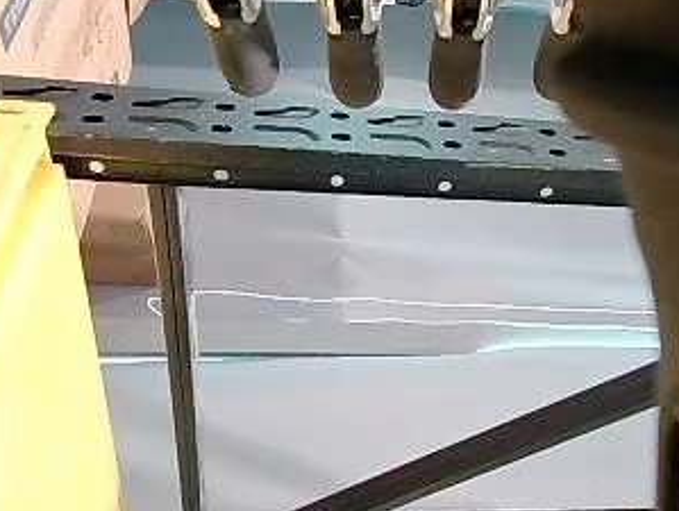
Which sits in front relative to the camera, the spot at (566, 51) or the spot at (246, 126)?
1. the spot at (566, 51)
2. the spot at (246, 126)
1. the spot at (566, 51)
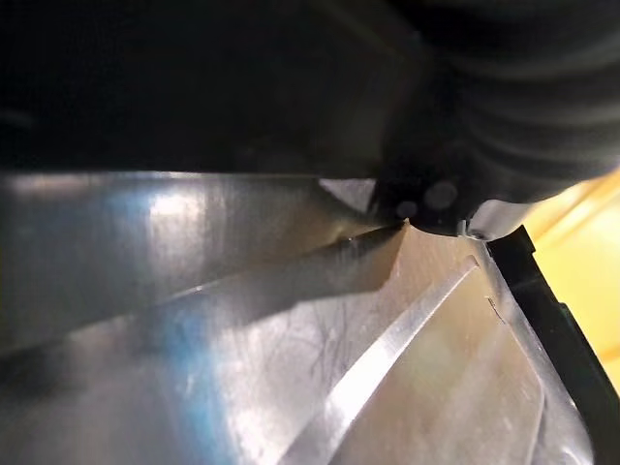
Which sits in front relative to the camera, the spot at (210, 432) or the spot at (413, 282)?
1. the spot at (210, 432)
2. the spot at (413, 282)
1. the spot at (210, 432)
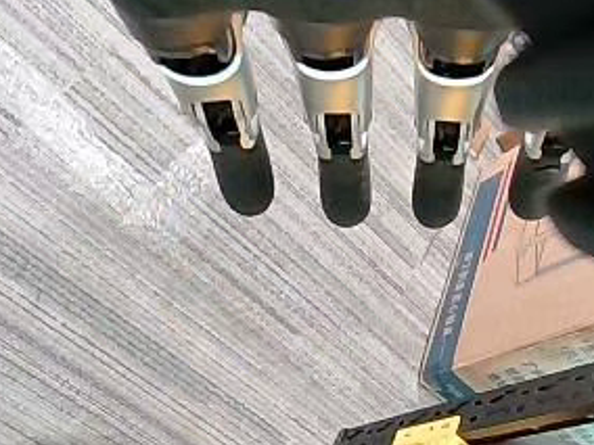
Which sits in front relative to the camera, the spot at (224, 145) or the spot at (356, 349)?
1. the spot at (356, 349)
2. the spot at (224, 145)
2. the spot at (224, 145)
